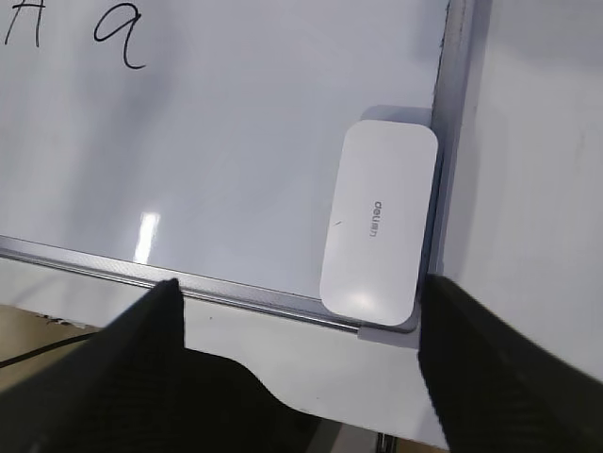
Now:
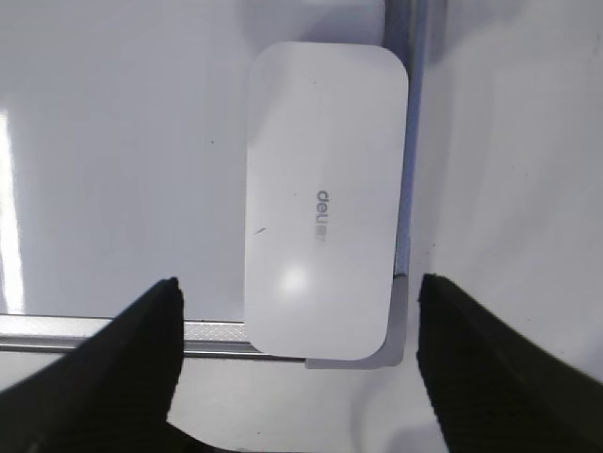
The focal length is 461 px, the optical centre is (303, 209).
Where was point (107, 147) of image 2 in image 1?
[258, 175]
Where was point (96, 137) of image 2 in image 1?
[254, 169]
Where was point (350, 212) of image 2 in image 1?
[394, 217]
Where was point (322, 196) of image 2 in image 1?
[377, 205]
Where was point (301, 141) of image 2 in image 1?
[369, 172]
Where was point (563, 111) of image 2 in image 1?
[559, 183]
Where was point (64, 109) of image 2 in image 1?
[240, 152]
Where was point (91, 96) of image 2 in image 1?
[256, 146]
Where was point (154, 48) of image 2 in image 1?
[295, 123]
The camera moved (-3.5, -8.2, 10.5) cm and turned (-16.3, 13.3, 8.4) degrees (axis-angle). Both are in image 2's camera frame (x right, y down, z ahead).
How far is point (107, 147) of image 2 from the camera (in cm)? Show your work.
Same point in image 1: (258, 175)
Lens distortion: small
Without the rotation = (258, 175) rotated by (16.3, -13.3, -8.4) degrees = (123, 47)
Shift in y = 47 - 147 = -100 px
Pixels from centre = 47 - 209 = -162 px
Depth = (focal length * move down - pixels from centre * move ahead) / shift = (461 * (-8.2) - (-162) * 10.5) / (-100) = (-3780.2 - (-1701)) / (-100) = -2079.2 / (-100) = 20.8 cm
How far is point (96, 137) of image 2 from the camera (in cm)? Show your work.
Same point in image 1: (254, 169)
Lens distortion: small
Without the rotation = (254, 169) rotated by (16.3, -13.3, -8.4) degrees = (116, 40)
Shift in y = 40 - 137 = -97 px
Pixels from centre = 40 - 209 = -169 px
Depth = (focal length * move down - pixels from centre * move ahead) / shift = (461 * (-8.2) - (-169) * 10.5) / (-97) = (-3780.2 - (-1774.5)) / (-97) = -2005.7 / (-97) = 20.7 cm
